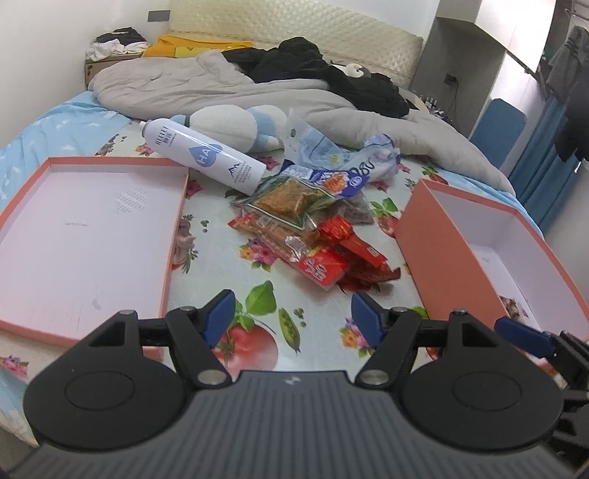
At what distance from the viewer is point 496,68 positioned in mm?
1265

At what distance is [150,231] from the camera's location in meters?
0.343

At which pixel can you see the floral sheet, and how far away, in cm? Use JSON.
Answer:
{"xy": [258, 324], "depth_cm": 28.6}

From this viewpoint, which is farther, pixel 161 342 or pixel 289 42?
pixel 289 42

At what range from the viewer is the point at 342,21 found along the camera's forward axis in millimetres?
1449

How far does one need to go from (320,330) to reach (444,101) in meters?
2.237

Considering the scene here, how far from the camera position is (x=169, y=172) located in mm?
437

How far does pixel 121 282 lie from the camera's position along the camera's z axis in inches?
10.73

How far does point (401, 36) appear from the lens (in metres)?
1.511

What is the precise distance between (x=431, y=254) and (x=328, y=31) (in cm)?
178.2

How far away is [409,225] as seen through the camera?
1.387ft

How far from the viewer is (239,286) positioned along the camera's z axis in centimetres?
31.9

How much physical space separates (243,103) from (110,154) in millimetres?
320

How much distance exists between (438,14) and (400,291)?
83.99 inches

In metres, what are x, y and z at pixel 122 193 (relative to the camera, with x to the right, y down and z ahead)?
(-0.278, -0.059, 0.382)

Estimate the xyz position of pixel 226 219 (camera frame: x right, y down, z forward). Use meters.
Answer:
(-0.101, -0.016, 0.400)

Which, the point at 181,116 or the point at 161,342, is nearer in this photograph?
the point at 161,342

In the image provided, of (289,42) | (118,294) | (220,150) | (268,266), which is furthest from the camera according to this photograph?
(289,42)
